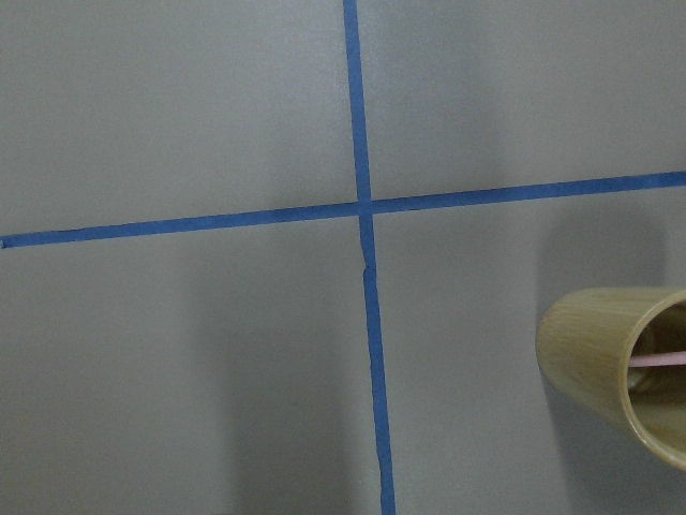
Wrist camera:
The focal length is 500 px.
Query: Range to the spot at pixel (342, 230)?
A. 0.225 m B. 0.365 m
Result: B
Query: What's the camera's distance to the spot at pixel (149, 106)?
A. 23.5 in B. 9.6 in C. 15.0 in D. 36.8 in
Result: C
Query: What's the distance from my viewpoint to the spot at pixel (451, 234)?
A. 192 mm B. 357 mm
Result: B
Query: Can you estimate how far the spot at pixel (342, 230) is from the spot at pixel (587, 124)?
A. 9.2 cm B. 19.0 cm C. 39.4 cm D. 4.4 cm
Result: B
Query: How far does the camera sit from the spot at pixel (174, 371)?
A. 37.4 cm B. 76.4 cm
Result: A
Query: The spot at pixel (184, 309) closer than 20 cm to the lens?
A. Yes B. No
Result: B
